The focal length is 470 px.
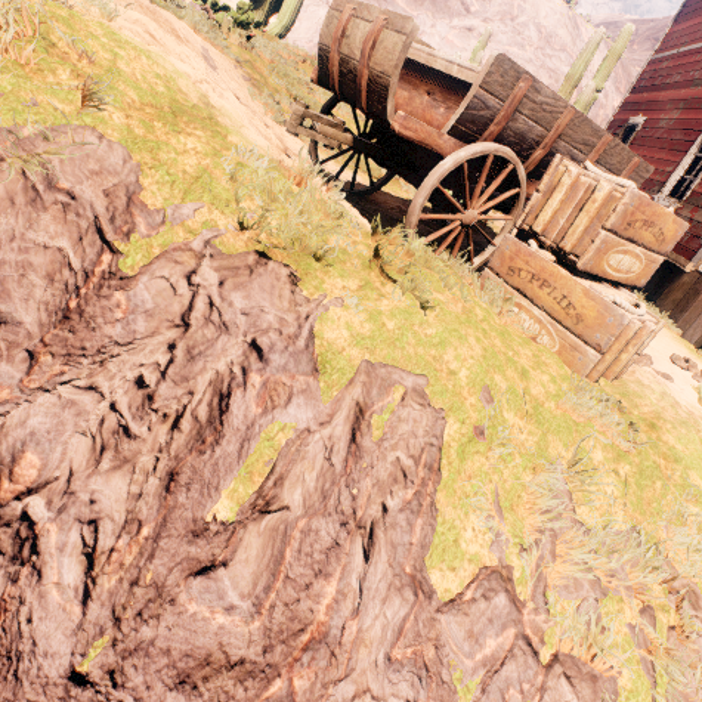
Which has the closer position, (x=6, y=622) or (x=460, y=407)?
(x=6, y=622)

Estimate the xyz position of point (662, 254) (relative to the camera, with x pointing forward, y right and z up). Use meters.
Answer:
(3.52, 2.46, 0.76)

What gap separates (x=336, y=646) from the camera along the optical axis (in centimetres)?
166

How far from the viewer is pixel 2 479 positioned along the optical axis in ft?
4.71

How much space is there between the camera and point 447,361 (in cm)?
222

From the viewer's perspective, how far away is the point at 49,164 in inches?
64.4

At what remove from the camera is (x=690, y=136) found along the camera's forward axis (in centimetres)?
861

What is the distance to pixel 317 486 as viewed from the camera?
181 centimetres

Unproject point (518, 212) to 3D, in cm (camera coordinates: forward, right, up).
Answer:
(386, 143, 119)

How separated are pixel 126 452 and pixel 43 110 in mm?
1294

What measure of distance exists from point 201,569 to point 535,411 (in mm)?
1674

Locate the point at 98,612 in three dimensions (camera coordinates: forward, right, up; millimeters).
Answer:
(1444, -712, -737)

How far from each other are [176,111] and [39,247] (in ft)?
3.73

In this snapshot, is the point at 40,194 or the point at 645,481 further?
the point at 645,481

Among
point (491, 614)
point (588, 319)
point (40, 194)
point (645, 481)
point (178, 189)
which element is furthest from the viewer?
point (588, 319)

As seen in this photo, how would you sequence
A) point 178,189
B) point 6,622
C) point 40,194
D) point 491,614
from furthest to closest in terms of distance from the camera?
point 178,189 → point 491,614 → point 40,194 → point 6,622

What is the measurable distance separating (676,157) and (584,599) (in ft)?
32.9

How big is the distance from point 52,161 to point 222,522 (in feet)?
4.54

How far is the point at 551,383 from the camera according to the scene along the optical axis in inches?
102

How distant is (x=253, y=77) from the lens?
6363mm

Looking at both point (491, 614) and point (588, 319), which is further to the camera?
point (588, 319)

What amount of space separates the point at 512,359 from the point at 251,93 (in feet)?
16.6

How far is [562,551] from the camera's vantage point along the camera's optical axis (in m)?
2.05
